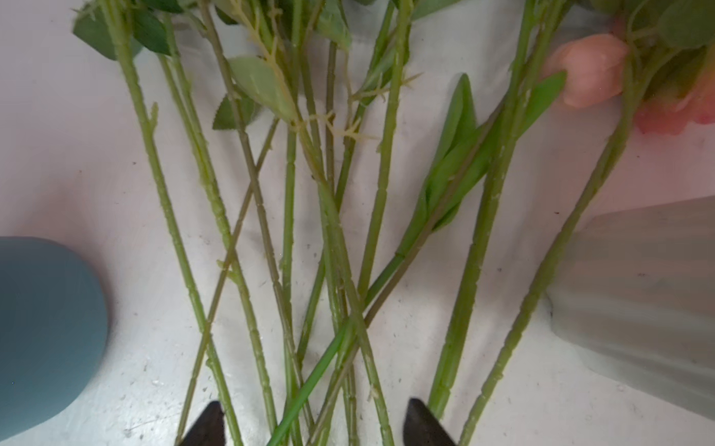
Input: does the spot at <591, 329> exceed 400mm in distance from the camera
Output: no
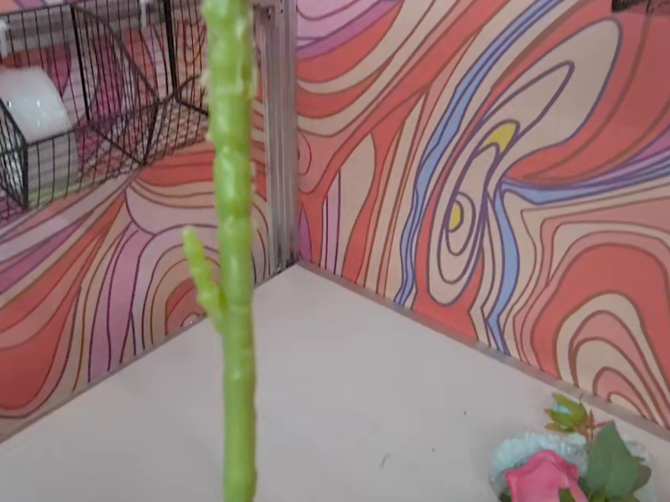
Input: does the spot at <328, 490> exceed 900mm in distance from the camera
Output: no
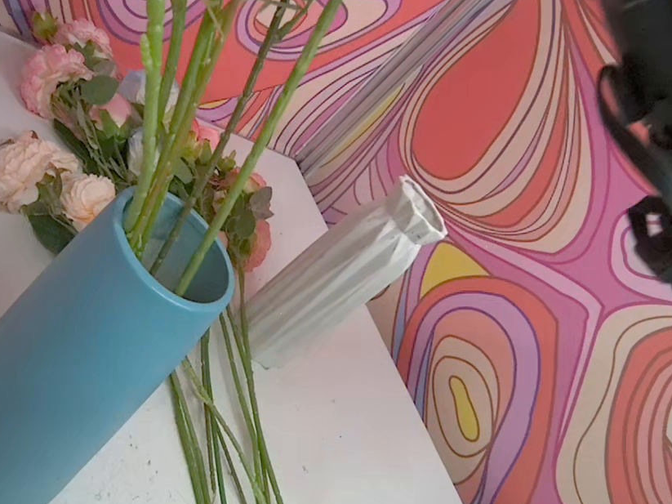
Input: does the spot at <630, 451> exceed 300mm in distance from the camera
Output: yes
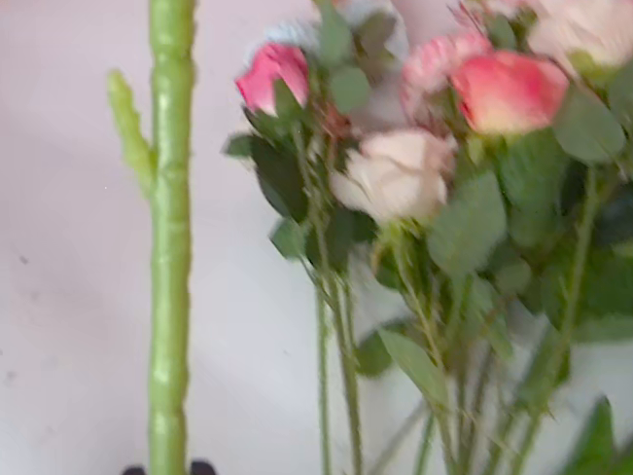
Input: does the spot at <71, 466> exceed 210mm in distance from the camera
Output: yes
